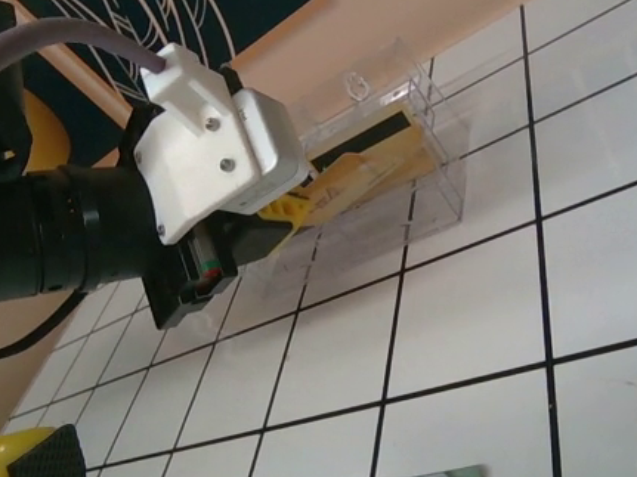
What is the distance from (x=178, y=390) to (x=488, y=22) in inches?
17.73

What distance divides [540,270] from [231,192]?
17.7 cm

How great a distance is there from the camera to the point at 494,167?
405 mm

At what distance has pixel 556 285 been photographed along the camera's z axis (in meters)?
0.300

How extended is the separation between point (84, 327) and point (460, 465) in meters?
0.636

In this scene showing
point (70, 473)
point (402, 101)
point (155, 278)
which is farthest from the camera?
point (402, 101)

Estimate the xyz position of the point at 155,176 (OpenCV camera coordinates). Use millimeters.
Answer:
(-75, -29, 275)

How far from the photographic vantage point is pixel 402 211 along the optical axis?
447 millimetres

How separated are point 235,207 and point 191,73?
0.068 meters

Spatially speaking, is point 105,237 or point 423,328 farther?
point 423,328

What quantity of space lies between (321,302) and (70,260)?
0.705 ft

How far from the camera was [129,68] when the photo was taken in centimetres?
74.9

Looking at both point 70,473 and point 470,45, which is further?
point 470,45

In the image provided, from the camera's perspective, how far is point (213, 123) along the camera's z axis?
0.245m

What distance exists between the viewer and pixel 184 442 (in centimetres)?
44.4

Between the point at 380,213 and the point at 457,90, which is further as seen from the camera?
the point at 457,90

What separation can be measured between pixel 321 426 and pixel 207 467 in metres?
0.102

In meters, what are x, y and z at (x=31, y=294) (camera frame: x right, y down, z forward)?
(-0.127, 0.025, 0.265)

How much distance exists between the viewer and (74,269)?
10.46 inches

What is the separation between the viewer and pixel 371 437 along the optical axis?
1.050ft

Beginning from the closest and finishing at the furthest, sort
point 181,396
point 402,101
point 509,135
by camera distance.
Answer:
point 402,101 → point 509,135 → point 181,396

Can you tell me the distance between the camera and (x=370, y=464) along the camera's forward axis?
1.013ft

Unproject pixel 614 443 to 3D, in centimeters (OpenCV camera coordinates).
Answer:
(12.0, 8.3, 22.9)
